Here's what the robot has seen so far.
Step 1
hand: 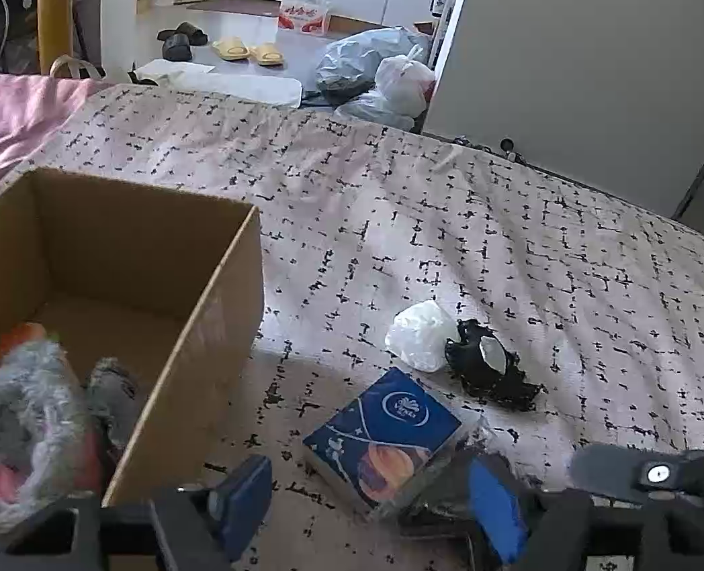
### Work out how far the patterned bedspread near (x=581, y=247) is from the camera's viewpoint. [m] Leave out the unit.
0.475

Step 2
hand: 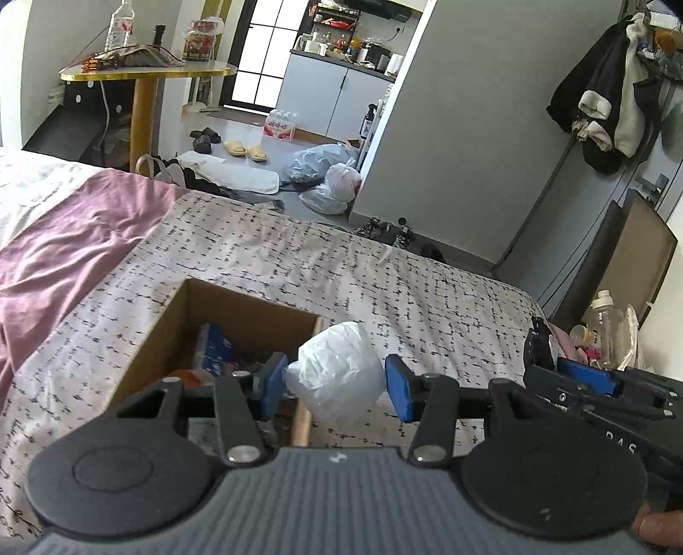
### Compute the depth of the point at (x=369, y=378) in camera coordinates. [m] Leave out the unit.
0.136

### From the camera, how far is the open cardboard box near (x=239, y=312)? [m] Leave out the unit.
0.328

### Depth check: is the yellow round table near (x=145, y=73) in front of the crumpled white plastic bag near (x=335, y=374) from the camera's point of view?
no

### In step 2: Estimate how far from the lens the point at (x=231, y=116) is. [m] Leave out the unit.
2.634

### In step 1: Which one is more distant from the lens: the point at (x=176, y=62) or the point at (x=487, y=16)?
point at (x=176, y=62)

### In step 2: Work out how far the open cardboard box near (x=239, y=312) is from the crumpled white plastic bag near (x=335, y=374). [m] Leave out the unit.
0.220

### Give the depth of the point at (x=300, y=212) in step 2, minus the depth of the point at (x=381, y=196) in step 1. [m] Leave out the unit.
1.128

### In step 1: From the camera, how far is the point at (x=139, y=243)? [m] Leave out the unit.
0.269

